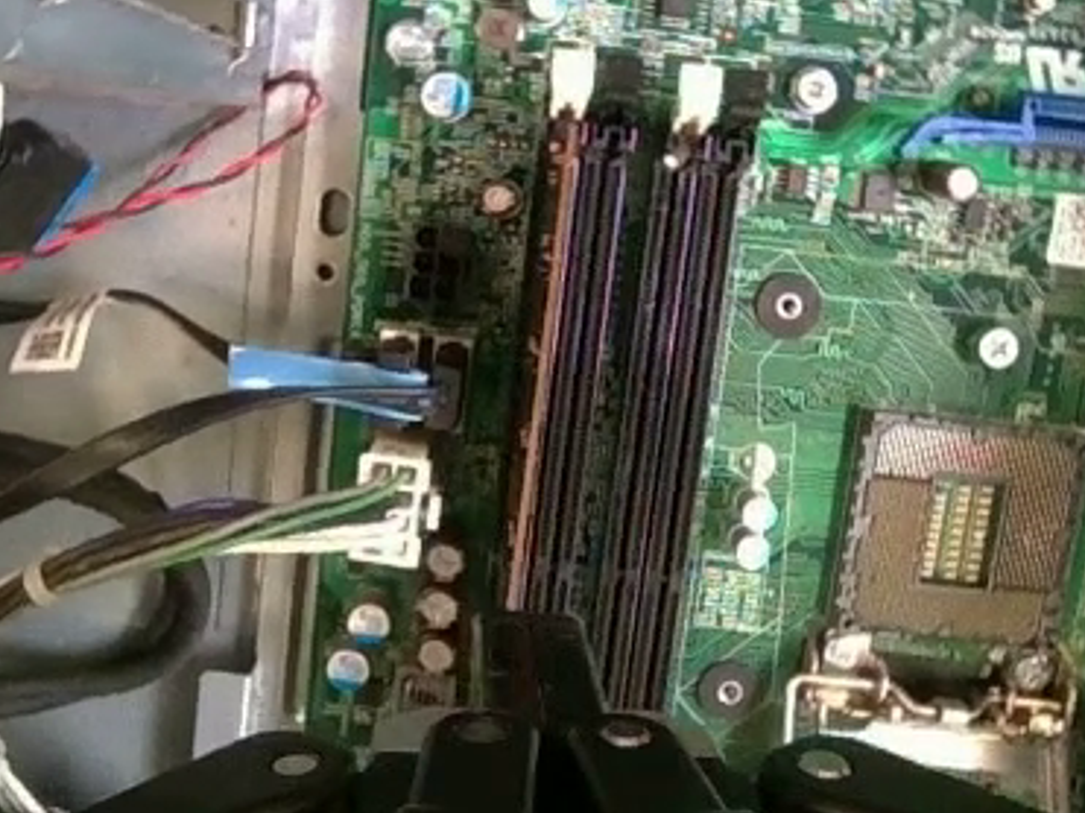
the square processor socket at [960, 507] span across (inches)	1.6
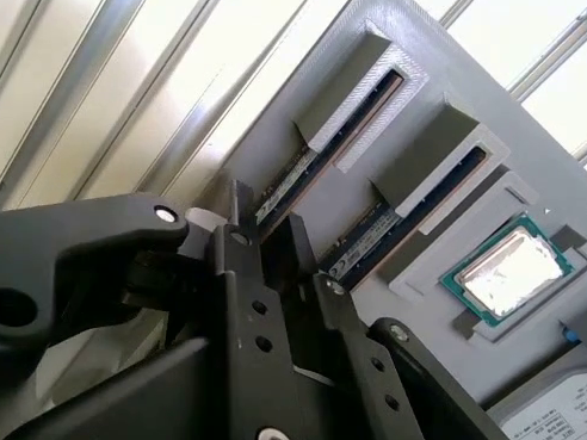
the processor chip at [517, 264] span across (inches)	1.4
